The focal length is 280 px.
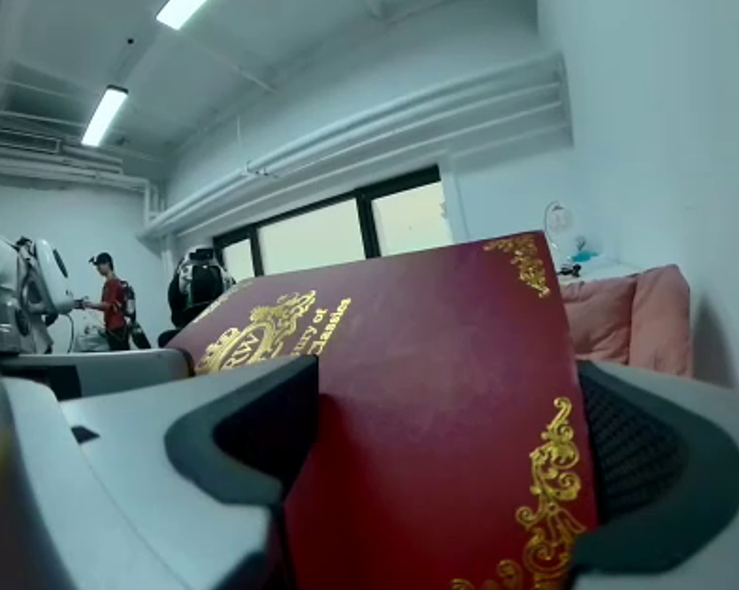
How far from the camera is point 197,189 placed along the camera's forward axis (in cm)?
341.2

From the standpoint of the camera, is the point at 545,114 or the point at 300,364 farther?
the point at 545,114

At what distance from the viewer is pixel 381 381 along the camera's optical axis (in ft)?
0.335

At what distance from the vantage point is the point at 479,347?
9.4 cm

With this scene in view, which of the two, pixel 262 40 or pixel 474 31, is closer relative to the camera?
pixel 474 31

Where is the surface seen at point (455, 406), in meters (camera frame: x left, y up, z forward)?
(-0.024, -0.035, 0.084)

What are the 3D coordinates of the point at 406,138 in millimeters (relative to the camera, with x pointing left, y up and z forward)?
(-251, 1227, 2009)

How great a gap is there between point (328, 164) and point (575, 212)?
209.9cm

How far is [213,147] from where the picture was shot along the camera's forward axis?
317.3cm

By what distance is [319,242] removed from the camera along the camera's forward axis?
3.063 meters

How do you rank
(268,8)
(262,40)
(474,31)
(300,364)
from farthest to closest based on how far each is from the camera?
(262,40) → (268,8) → (474,31) → (300,364)

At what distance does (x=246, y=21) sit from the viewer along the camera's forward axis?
1.747 meters

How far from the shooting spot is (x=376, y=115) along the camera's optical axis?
1.645 meters

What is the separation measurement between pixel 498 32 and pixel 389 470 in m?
2.456

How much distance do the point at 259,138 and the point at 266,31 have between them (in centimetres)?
107.2

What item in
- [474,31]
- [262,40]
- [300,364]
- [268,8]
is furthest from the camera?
[262,40]

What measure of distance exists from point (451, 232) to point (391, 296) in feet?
6.657

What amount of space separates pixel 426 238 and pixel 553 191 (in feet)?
3.802

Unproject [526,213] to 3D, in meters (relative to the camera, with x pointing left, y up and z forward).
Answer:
(-1.068, 0.528, 1.683)

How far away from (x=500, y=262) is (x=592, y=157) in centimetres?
167.4

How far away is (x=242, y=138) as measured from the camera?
2853 millimetres

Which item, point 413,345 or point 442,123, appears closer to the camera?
point 413,345

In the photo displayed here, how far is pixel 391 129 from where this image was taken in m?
1.868
